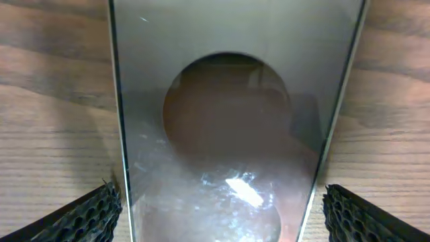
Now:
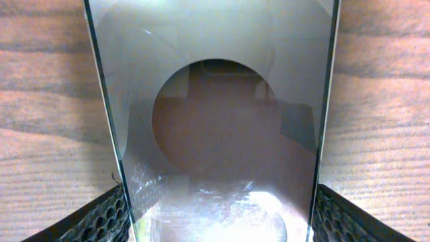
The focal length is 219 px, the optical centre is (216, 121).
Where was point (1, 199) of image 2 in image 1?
[44, 173]
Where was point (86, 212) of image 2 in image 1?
on the gripper
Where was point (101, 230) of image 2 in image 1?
on the gripper
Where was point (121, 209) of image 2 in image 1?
on the gripper
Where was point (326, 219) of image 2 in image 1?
on the gripper
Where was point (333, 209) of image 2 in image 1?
on the gripper
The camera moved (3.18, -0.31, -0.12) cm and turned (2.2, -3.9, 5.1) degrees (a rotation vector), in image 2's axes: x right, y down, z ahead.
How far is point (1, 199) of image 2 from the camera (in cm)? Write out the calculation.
Same point in image 1: (44, 173)
Lens distortion: small
Without the rotation = (44, 173) rotated by (-2.2, 3.9, -5.1) degrees = (71, 193)
Disparity in x = 71 - 1 = 70 px
Pixels from centre = 71 - 216 = -145 px
Depth = (focal length * move right - pixels from centre * move ahead) / disparity = (219 * 3.18 - (-145) * (-0.12)) / 70 = (696.42 - 17.4) / 70 = 679.02 / 70 = 9.7 cm
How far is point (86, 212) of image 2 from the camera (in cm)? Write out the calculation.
Same point in image 1: it moves with the camera, so can't triangulate
Depth ≈ 6.9 cm
